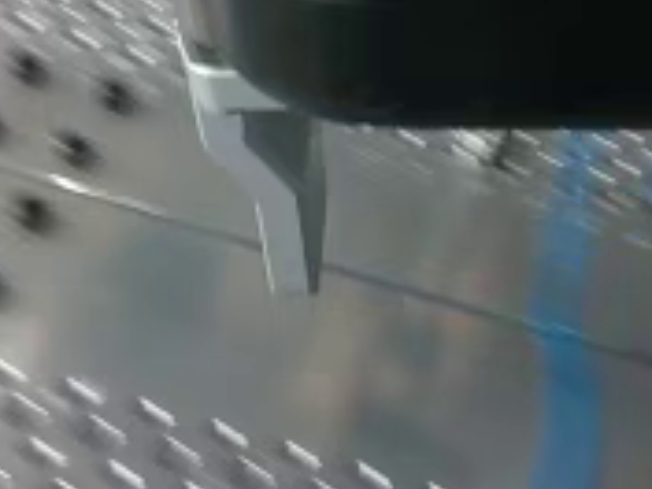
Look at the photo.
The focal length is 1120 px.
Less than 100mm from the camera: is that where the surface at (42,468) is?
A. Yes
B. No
B. No
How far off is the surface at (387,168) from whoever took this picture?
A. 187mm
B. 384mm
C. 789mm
B. 384mm
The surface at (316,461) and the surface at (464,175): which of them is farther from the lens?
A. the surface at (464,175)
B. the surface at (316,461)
A. the surface at (464,175)
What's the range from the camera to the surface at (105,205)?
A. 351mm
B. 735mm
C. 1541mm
A. 351mm
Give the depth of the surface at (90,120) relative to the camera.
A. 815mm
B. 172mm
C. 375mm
C. 375mm
